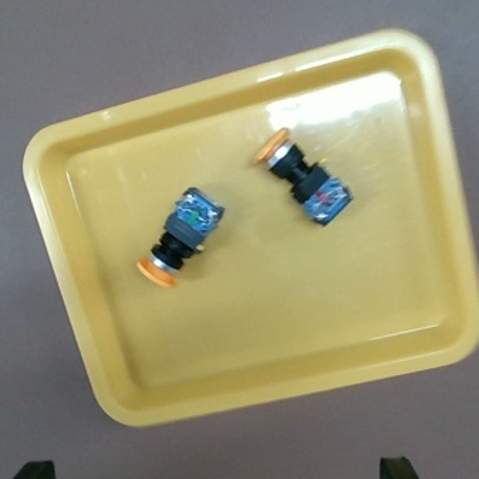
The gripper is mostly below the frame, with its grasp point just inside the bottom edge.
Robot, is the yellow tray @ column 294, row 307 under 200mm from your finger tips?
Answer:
no
